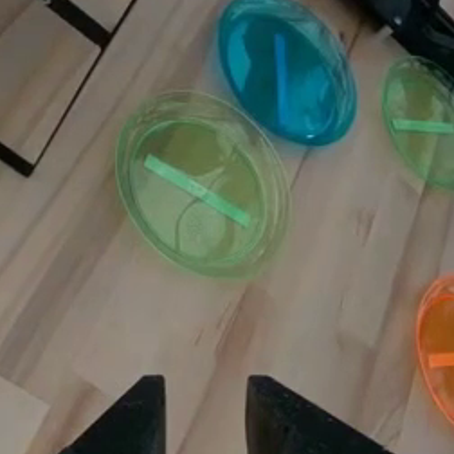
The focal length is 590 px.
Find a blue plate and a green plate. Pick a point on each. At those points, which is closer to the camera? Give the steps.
Blue plate: at (280, 51), depth ~ 54.1 cm
Green plate: at (200, 175), depth ~ 46.5 cm
Depths: 46.5 < 54.1
Closer to the camera: green plate
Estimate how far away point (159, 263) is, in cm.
42.9
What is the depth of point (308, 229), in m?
0.505
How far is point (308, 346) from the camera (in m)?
0.475
